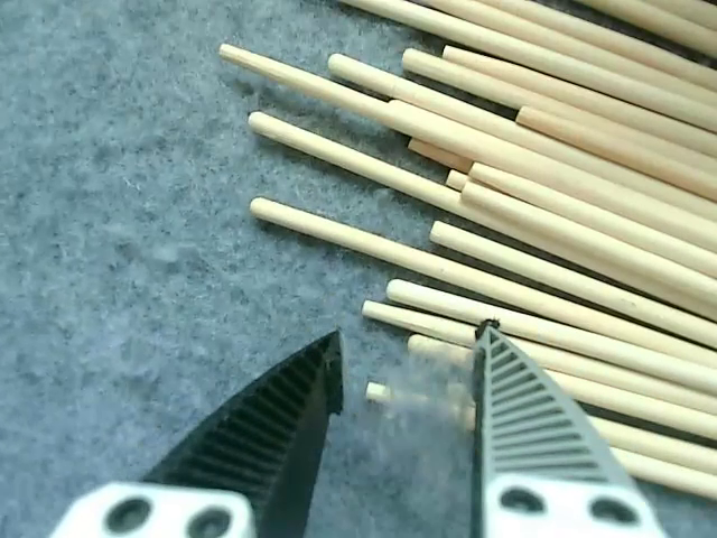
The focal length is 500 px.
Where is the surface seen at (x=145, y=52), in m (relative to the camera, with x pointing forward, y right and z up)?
(0.152, -0.063, 0.064)

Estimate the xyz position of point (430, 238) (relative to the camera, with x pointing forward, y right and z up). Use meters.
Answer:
(0.136, 0.020, 0.008)

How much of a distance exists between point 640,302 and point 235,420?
0.338 ft

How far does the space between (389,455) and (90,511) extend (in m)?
0.08

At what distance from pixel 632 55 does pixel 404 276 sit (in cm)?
8.5

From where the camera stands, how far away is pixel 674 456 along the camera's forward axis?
0.416ft

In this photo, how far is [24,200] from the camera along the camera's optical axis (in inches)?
5.96

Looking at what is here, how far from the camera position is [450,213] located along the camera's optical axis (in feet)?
0.46

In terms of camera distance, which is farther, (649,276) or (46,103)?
(46,103)

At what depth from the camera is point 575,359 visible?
5.15 inches

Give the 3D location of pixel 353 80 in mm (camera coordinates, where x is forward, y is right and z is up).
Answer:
(141, -1, 52)

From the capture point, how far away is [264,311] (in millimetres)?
141

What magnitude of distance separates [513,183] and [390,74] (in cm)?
4.7

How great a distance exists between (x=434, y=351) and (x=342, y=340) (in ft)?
0.08

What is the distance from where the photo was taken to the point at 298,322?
140 millimetres

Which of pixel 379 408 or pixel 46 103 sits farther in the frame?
pixel 46 103

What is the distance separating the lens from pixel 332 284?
14.0 cm

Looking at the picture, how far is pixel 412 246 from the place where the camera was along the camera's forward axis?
140 millimetres

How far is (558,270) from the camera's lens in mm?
132

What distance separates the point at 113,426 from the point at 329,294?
70mm
